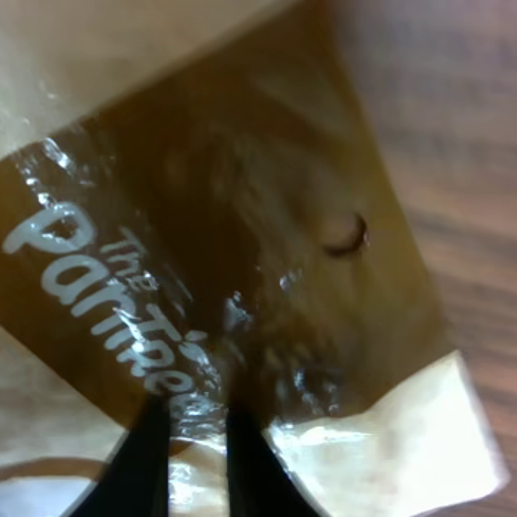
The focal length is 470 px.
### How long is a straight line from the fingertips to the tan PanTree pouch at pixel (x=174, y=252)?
roughly 1.5 in

